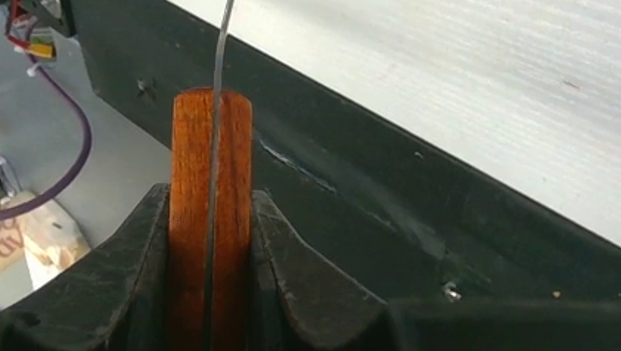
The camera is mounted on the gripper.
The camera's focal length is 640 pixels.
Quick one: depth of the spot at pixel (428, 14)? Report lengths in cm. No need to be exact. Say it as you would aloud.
twenty-four centimetres
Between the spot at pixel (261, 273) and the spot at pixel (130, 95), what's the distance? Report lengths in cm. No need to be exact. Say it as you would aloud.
forty centimetres
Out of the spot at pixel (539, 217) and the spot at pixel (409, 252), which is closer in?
the spot at pixel (539, 217)
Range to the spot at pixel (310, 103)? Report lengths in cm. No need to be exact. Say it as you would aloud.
thirty-three centimetres
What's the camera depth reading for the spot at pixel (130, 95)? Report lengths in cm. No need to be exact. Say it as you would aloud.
forty-seven centimetres
